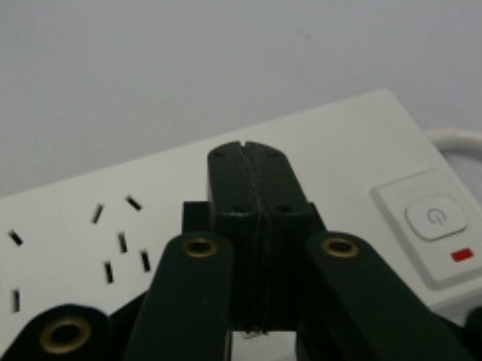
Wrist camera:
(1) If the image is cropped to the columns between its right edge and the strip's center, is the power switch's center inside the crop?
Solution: yes
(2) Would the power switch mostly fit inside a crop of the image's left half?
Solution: no
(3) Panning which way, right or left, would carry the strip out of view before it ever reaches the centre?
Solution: right
